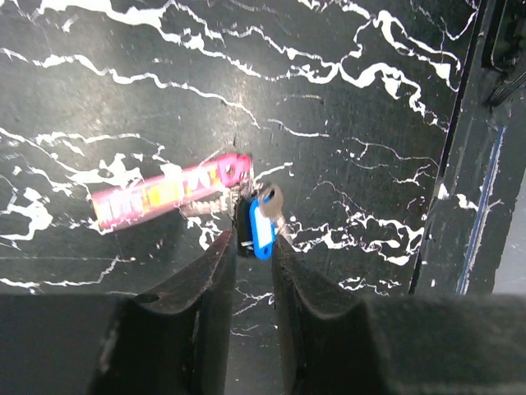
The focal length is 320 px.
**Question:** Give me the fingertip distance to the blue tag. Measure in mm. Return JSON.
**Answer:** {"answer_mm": 87}

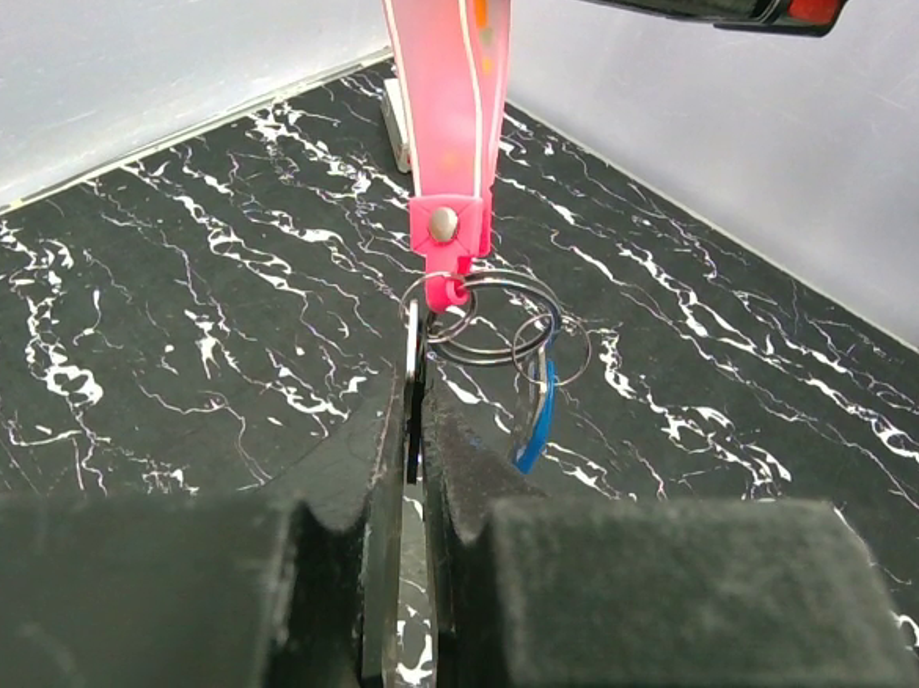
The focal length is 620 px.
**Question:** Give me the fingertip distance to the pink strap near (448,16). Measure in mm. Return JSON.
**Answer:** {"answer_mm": 83}

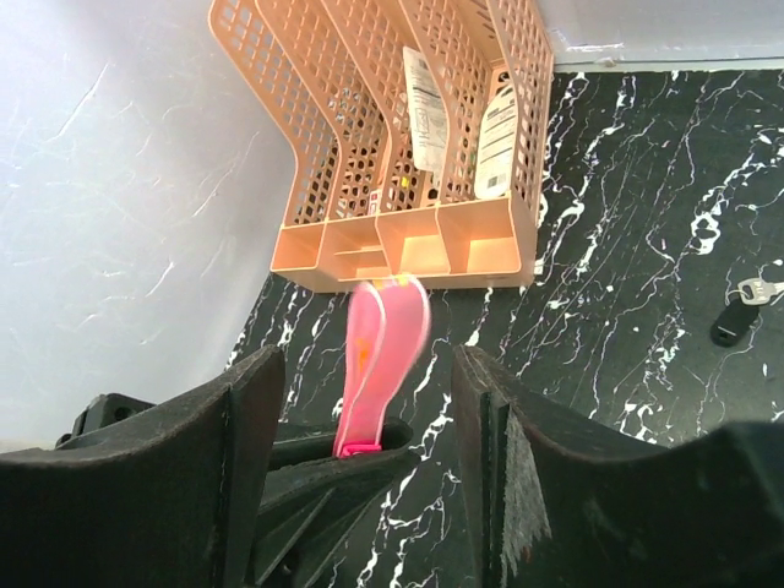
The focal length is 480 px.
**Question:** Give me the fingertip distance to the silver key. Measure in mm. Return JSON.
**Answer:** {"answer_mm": 416}

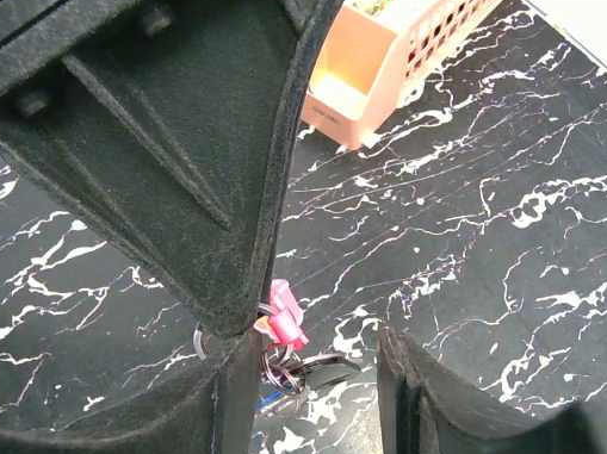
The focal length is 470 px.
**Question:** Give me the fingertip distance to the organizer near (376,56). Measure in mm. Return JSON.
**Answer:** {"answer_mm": 341}

